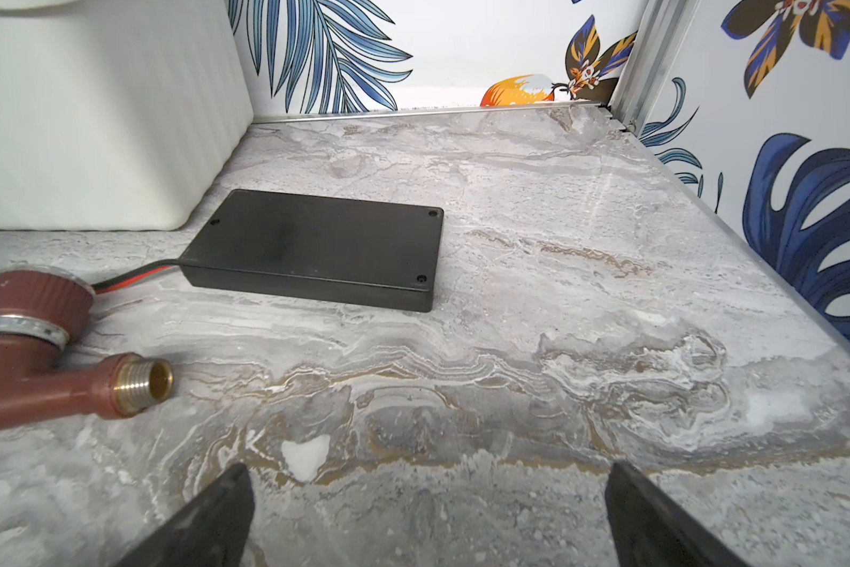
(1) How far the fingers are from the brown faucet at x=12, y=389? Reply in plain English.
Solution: About 19.1cm from the brown faucet.
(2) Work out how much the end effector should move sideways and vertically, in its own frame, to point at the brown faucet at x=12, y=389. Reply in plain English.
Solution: Move the gripper 18.2cm left and 2.1cm down.
